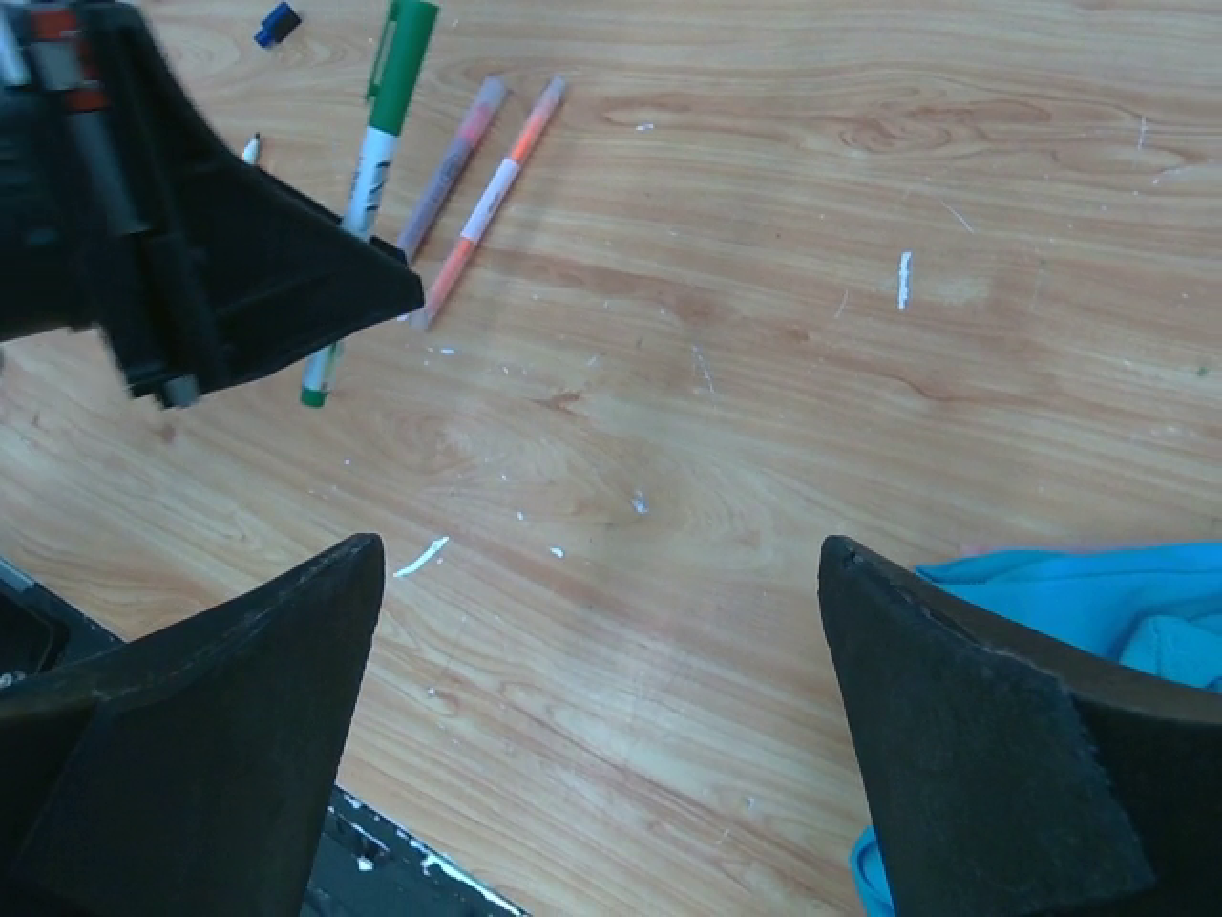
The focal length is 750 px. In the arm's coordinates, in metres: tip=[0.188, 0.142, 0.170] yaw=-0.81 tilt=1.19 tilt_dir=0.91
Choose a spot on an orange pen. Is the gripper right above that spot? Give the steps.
Orange pen: at (554, 94)
Where the gripper would land: (732, 617)
Gap right in the picture ≈ -0.082 m
Gap up in the picture ≈ 0.277 m
Picture right, in the arm's axes = (cos(yaw), sin(yaw)) = (cos(-0.81), sin(-0.81)) = (0.689, -0.724)
Picture up, in the arm's axes = (-sin(yaw), cos(yaw)) = (0.724, 0.689)
Move = gap right * picture right + gap up * picture up = -0.082 * (0.689, -0.724) + 0.277 * (0.724, 0.689) = (0.144, 0.250) m
Goal = tip + move = (0.188, 0.142) + (0.144, 0.250) = (0.332, 0.392) m
Length of the move = sqrt(0.144^2 + 0.250^2) = 0.289 m
Lined up (within 0.02 m)? 0.289 >= 0.02, so no
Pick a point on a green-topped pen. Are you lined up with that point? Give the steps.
Green-topped pen: at (375, 170)
Where the gripper would land: (732, 617)
Gap right in the picture ≈ -0.084 m
Gap up in the picture ≈ 0.134 m
Picture right, in the arm's axes = (cos(yaw), sin(yaw)) = (cos(-0.81), sin(-0.81)) = (0.689, -0.724)
Picture up, in the arm's axes = (-sin(yaw), cos(yaw)) = (0.724, 0.689)
Move = gap right * picture right + gap up * picture up = -0.084 * (0.689, -0.724) + 0.134 * (0.724, 0.689) = (0.039, 0.153) m
Goal = tip + move = (0.188, 0.142) + (0.039, 0.153) = (0.227, 0.295) m
Length of the move = sqrt(0.039^2 + 0.153^2) = 0.158 m
Lined up (within 0.02 m)? 0.158 >= 0.02, so no
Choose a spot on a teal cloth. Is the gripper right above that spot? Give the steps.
Teal cloth: at (1135, 606)
Where the gripper would land: (732, 617)
Gap right in the picture ≈ 0.130 m
Gap up in the picture ≈ -0.003 m
Picture right, in the arm's axes = (cos(yaw), sin(yaw)) = (cos(-0.81), sin(-0.81)) = (0.689, -0.724)
Picture up, in the arm's axes = (-sin(yaw), cos(yaw)) = (0.724, 0.689)
Move = gap right * picture right + gap up * picture up = 0.130 * (0.689, -0.724) + (-0.003) * (0.724, 0.689) = (0.087, -0.096) m
Goal = tip + move = (0.188, 0.142) + (0.087, -0.096) = (0.275, 0.046) m
Length of the move = sqrt(0.087^2 + (-0.096)^2) = 0.130 m
Lined up (within 0.02 m)? 0.130 >= 0.02, so no
